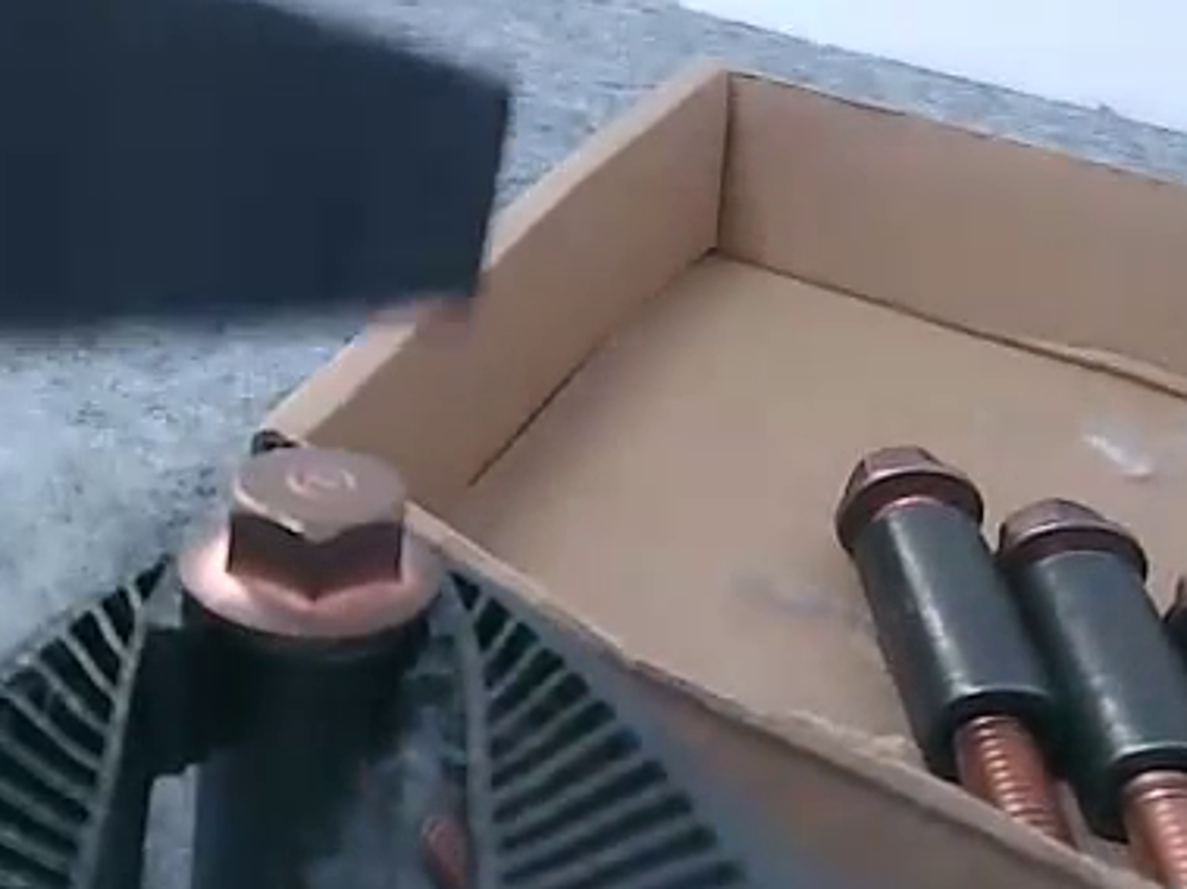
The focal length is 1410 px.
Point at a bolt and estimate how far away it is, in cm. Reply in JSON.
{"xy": [969, 674], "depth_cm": 16.8}
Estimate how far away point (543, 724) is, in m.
0.099
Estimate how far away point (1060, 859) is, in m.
0.123
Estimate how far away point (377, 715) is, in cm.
11.2
